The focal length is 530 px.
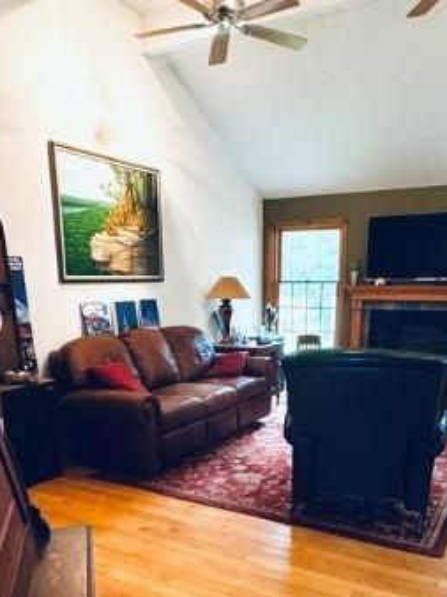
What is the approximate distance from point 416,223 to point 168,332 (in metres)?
3.42

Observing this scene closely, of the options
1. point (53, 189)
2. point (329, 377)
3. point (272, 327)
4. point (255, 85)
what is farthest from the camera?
point (272, 327)

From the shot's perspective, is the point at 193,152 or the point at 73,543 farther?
the point at 193,152

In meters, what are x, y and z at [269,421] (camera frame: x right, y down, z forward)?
(0.46, 1.27, 5.09)

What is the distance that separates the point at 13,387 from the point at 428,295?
489cm

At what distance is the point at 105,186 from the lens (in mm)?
4810

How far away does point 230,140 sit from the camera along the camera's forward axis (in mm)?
6700

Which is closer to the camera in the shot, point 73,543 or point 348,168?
point 73,543

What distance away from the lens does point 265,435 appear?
460 centimetres

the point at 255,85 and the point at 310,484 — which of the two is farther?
the point at 255,85

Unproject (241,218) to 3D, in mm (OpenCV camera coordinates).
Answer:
(230, -871, 7012)

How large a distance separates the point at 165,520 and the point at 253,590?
895 millimetres

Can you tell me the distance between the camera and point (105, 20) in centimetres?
501

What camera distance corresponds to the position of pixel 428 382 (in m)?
2.59

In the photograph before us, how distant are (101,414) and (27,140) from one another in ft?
6.64

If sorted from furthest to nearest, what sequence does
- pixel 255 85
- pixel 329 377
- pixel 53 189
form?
pixel 255 85 → pixel 53 189 → pixel 329 377

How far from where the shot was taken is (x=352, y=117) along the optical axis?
5.97 m

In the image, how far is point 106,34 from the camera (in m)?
5.01

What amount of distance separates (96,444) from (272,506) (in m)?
1.41

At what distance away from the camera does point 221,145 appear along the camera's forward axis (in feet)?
21.8

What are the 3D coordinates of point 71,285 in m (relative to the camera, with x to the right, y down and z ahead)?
(-1.22, -0.03, 4.43)

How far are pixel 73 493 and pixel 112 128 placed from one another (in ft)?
10.2

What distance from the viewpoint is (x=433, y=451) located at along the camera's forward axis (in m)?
2.65
